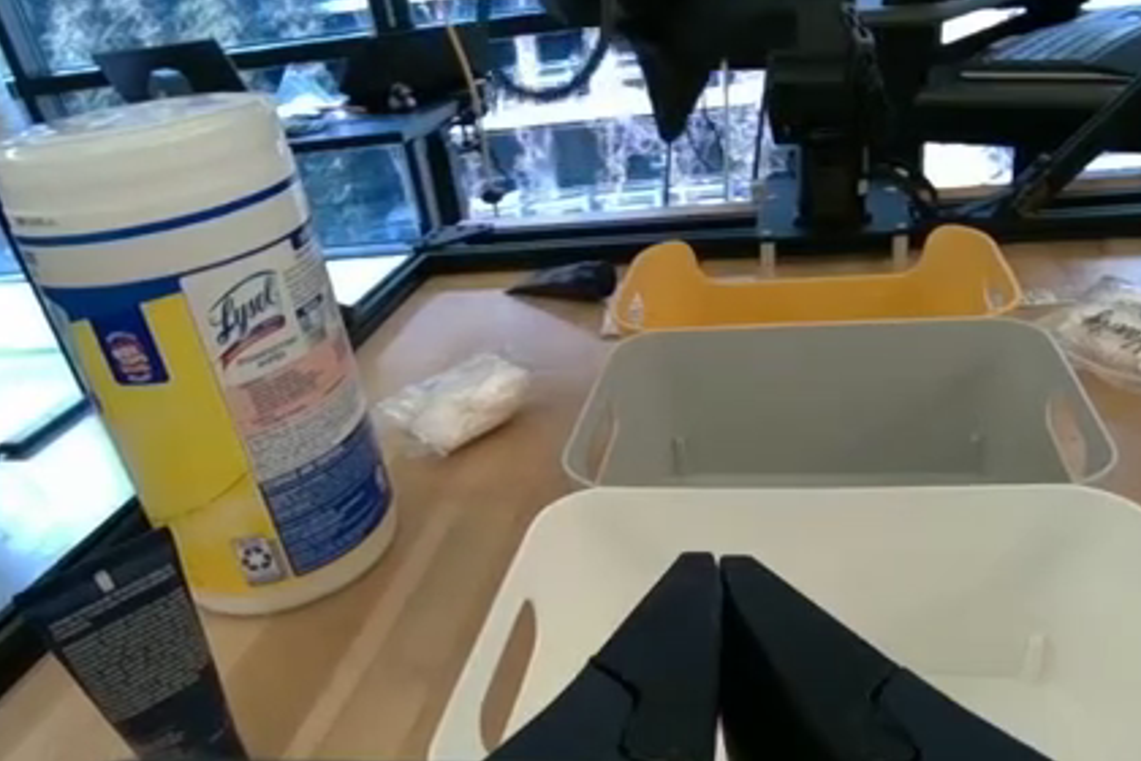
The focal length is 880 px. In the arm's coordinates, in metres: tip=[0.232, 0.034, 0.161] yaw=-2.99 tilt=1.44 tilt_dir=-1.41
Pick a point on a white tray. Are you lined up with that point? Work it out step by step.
White tray: pixel (843, 553)
Where the gripper would land if lowered vertically: below the picture
Error right in the picture: about 0.051 m
Error up in the picture: about 0.153 m
Picture right, in the arm's axes = (cos(yaw), sin(yaw)) = (cos(-2.99), sin(-2.99)) = (-0.989, -0.151)
Picture up, in the arm's axes = (-sin(yaw), cos(yaw)) = (0.151, -0.989)
Move = error right * picture right + error up * picture up = 0.051 * (-0.989, -0.151) + 0.153 * (0.151, -0.989) = (-0.027, -0.159) m
New position = tip + move = (0.232, 0.034) + (-0.027, -0.159) = (0.205, -0.125) m
Distance to move = sqrt((-0.027)^2 + (-0.159)^2) = 0.161 m
Lined up (within 0.02 m)? 0.161 >= 0.02, so no
